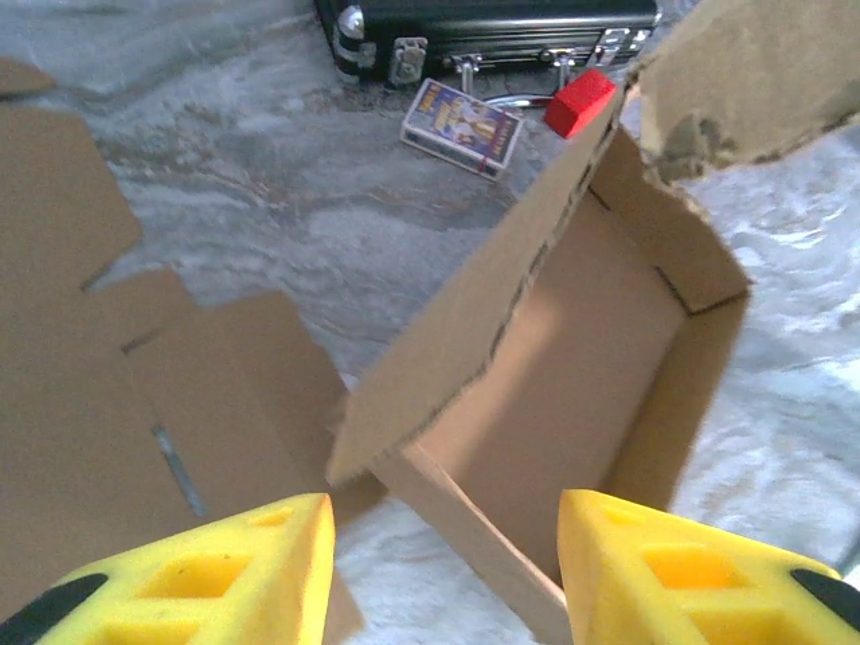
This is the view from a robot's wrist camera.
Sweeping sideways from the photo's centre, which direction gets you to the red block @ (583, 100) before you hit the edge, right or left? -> right
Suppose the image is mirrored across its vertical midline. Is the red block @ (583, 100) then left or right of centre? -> left
